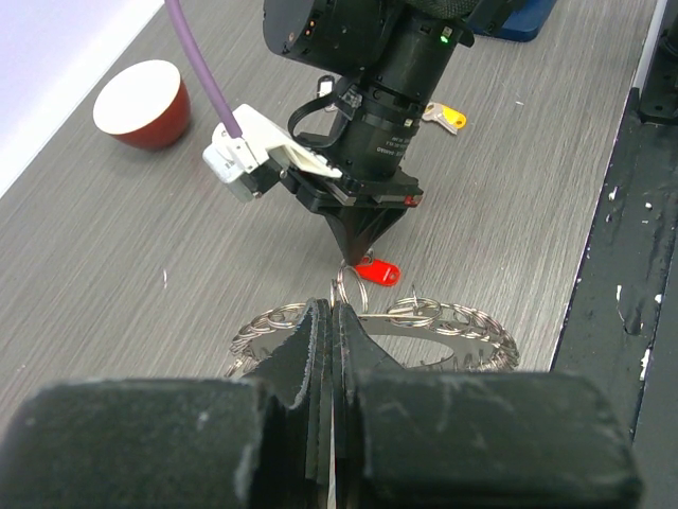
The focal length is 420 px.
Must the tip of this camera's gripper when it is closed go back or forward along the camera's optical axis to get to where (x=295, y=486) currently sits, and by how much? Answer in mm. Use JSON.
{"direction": "back", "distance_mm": 93}

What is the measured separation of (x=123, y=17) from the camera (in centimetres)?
66.6

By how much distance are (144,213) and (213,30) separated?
31.9 centimetres

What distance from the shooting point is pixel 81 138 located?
57.9 cm

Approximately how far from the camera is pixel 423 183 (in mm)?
419

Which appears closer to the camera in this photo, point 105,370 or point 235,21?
point 105,370

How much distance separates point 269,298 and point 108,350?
0.580ft

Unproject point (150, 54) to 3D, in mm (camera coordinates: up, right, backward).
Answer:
(309, -290, -630)

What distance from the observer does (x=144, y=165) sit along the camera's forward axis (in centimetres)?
52.4

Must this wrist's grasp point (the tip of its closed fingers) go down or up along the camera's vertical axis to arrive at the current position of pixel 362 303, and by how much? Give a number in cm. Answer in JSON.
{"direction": "down", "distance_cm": 2.4}

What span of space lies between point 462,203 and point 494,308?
10.7cm

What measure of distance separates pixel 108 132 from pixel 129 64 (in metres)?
0.230

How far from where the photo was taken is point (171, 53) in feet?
2.031

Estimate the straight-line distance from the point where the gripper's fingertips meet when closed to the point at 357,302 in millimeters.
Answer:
233

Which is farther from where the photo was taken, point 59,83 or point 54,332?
point 59,83

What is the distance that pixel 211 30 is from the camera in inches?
24.39

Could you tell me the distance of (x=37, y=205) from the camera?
540mm

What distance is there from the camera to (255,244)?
433mm

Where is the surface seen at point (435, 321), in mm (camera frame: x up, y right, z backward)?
(-27, 40, -175)

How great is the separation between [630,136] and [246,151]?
366 millimetres

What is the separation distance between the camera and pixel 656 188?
0.362 metres

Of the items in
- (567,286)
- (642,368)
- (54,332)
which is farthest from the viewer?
(54,332)

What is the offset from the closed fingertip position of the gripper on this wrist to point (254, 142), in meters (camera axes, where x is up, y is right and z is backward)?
(0.084, -0.046, -0.090)

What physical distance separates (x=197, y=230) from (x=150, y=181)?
0.110 m

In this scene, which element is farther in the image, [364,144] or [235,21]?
[235,21]

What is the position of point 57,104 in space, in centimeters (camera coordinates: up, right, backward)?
(22.8, -42.3, -61.6)

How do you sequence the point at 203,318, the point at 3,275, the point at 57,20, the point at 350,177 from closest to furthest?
the point at 350,177 → the point at 203,318 → the point at 3,275 → the point at 57,20
